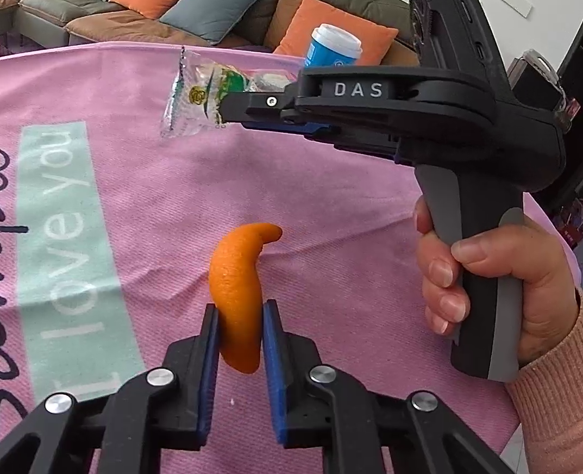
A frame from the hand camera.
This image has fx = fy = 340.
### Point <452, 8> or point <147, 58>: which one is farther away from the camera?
point <147, 58>

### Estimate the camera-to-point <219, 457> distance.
104 millimetres

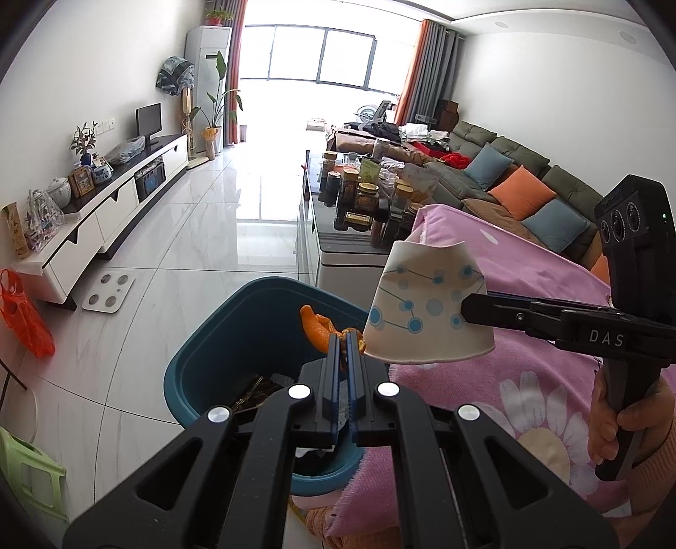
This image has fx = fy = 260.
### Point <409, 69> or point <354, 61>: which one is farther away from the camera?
point <354, 61>

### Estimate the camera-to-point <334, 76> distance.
3780 millimetres

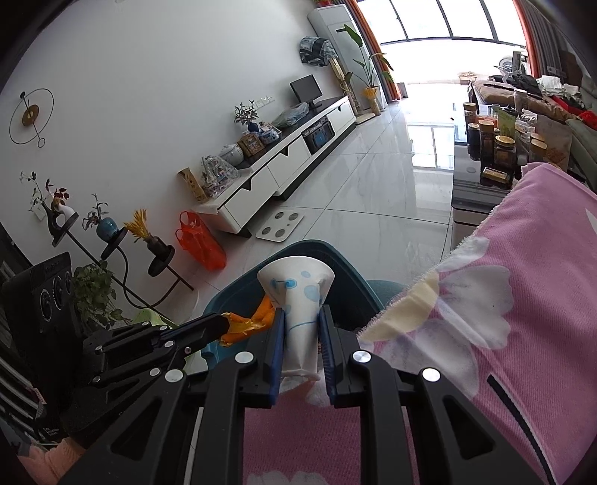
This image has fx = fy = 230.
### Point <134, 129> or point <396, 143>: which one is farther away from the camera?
point <396, 143>

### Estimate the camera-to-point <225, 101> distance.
1486 millimetres

